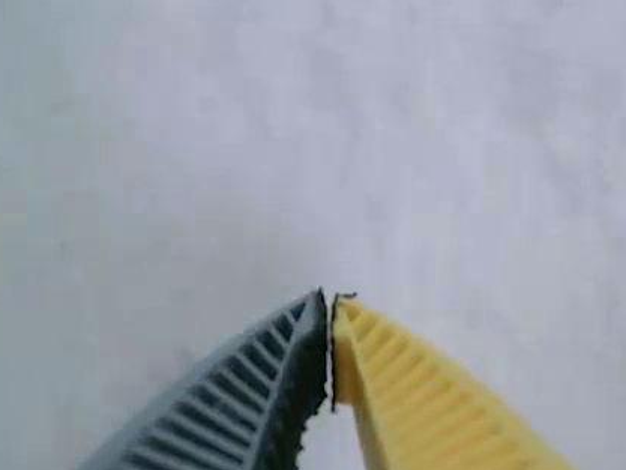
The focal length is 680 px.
Q: Length of the straight line joining the spot at pixel column 302, row 107 and the table at column 334, row 9 in cm? Answer in a sentence.
A: As the crow flies, the spot at pixel column 302, row 107 to the table at column 334, row 9 is 2.9cm.
Q: Length of the straight line joining the spot at pixel column 201, row 53 and the spot at pixel column 195, row 128 in cm? Answer in a sentence.
A: As the crow flies, the spot at pixel column 201, row 53 to the spot at pixel column 195, row 128 is 2.2cm.
Q: Length of the straight line joining the spot at pixel column 261, row 111 and the spot at pixel column 114, row 388 in cm? Answer in a sentence.
A: As the crow flies, the spot at pixel column 261, row 111 to the spot at pixel column 114, row 388 is 8.5cm.
